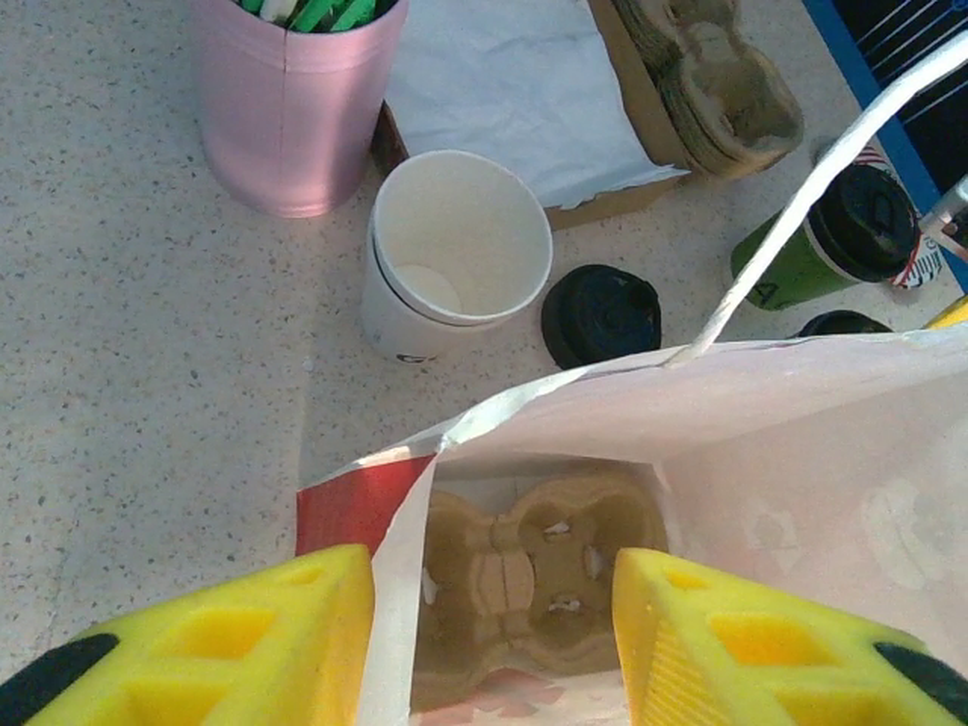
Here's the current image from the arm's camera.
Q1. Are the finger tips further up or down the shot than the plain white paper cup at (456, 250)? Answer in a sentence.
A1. The finger tips are further down in the shot.

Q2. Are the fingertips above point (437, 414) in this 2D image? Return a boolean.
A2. False.

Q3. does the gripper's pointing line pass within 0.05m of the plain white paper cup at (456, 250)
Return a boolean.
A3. true

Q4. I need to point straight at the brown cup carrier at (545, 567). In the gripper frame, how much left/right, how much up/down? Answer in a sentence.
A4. It's 0.032m right and 0.197m down in the gripper's frame.

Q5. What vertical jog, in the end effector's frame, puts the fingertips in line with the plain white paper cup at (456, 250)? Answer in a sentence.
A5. It's 0.026m down in the gripper's frame.

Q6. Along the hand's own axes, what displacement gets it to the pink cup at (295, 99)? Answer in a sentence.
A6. In the end effector's own frame, reaching the pink cup at (295, 99) takes a move of 0.095m left, 0.058m up and 0.235m forward.

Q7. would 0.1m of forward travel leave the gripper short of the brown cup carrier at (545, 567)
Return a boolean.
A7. true

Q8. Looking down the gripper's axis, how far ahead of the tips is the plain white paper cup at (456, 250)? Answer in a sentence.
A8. It's 0.271m.

